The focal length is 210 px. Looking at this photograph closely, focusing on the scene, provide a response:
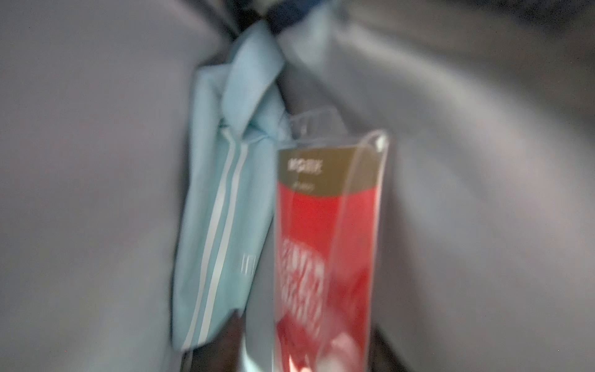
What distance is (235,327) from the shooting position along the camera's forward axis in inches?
3.48

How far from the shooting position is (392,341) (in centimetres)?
13.1

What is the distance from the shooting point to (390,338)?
132mm

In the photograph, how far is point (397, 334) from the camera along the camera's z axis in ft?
0.42
